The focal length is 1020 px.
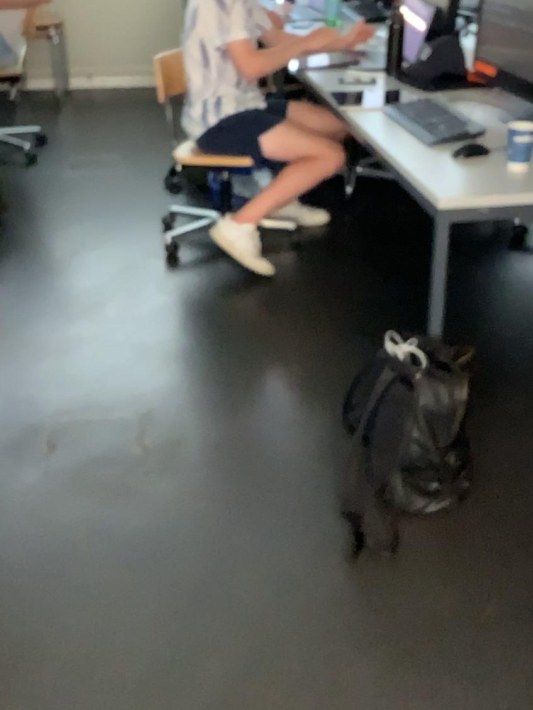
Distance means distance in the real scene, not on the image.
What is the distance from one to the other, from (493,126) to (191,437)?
1.37m

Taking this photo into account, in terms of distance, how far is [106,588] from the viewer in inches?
91.7

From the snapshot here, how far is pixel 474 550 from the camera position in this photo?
2.45 metres

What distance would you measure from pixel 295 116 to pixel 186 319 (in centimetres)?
100

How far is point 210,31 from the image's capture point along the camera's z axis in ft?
12.3

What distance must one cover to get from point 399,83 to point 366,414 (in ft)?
5.59

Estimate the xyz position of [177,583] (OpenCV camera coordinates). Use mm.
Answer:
(-200, 512, 2348)

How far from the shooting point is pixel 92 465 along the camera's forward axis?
9.06 feet

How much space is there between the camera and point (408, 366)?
8.16 ft

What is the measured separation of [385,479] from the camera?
2518 mm

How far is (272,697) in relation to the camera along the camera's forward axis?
6.73 ft

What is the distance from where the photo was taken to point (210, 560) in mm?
2421

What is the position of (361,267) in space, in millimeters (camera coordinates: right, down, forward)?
(372, -343, 3978)

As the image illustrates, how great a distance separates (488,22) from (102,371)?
5.54 ft

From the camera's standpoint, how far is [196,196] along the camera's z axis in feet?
13.5

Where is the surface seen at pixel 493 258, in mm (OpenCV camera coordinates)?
(914, -390, 4085)

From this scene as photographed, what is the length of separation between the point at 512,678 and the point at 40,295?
2260 millimetres
